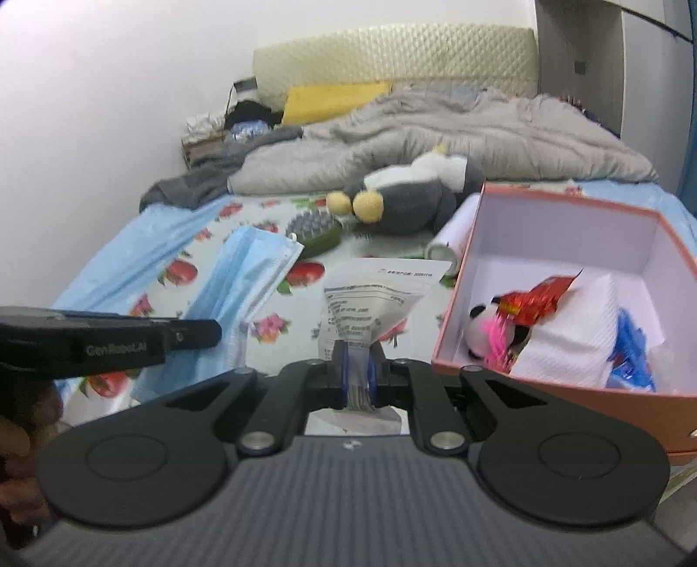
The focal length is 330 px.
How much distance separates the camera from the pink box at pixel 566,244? approximately 423 mm
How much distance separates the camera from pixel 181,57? approximately 1523 mm
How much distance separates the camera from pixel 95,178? approximately 1162 mm
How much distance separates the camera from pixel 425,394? approximately 83 mm
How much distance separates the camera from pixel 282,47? approximately 1694 mm
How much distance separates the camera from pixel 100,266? approximately 679 mm
